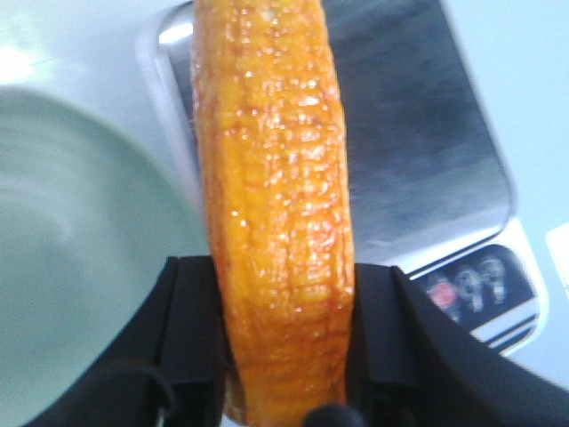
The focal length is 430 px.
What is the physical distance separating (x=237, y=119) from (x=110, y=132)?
100 mm

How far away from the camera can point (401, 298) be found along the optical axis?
0.309ft

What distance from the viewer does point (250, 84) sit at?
91 mm

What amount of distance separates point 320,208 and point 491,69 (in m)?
0.220

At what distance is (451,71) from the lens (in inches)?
8.17

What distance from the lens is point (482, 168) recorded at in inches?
8.01

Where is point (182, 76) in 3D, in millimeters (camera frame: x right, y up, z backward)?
(-40, 46, -171)

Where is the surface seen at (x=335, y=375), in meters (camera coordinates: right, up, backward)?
(0.011, -0.039, -0.095)

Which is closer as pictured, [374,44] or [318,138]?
[318,138]

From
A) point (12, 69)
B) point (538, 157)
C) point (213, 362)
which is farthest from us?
point (538, 157)

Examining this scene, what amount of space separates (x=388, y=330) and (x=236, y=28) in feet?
0.228

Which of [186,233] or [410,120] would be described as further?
[410,120]

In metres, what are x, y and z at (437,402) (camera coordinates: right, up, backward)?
(0.025, -0.034, -0.073)

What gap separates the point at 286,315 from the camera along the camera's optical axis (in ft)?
0.292

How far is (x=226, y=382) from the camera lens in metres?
0.095

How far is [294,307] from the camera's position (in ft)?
0.292

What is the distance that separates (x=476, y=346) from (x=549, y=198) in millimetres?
222

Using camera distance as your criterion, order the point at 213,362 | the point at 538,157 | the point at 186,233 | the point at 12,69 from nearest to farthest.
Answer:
the point at 213,362 → the point at 186,233 → the point at 12,69 → the point at 538,157

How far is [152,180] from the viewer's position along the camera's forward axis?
0.567 feet

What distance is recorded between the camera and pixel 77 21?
0.205 metres

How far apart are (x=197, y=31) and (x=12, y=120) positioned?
0.118 m

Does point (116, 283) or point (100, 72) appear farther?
point (100, 72)

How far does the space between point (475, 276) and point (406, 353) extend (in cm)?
14.2
